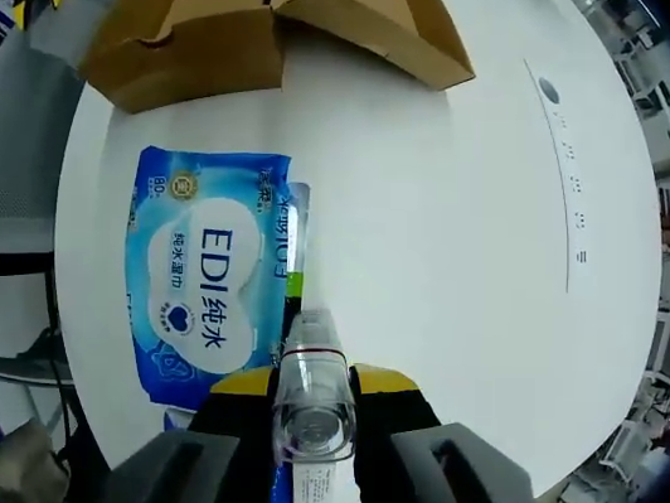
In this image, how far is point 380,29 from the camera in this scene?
0.11 m

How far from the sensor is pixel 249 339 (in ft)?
0.48

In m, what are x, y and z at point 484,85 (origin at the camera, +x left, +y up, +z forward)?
(-0.159, 0.170, 0.202)

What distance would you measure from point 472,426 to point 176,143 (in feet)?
1.25

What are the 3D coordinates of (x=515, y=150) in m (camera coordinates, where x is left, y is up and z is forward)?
(-0.180, 0.098, 0.203)

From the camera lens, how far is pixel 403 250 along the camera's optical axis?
192 mm

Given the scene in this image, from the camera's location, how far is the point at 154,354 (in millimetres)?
139

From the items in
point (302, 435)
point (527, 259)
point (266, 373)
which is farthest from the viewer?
point (527, 259)

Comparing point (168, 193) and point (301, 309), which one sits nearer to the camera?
point (168, 193)

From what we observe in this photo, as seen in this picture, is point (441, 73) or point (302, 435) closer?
point (302, 435)

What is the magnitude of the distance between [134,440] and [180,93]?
1.160ft

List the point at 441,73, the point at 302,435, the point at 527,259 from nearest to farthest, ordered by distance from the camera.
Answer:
the point at 302,435
the point at 441,73
the point at 527,259

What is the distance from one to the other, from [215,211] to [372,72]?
176 mm

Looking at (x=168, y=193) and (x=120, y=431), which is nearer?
(x=168, y=193)

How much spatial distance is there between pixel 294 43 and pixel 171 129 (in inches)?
5.33

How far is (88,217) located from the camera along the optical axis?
0.17 m

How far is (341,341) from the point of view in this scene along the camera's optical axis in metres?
0.19

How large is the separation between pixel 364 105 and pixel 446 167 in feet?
0.27

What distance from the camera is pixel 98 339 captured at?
17.0cm

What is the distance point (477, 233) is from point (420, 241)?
0.06 m

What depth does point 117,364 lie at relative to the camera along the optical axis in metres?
0.17

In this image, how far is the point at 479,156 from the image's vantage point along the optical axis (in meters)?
0.20

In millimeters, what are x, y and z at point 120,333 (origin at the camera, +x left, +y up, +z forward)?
(191, -75, 172)
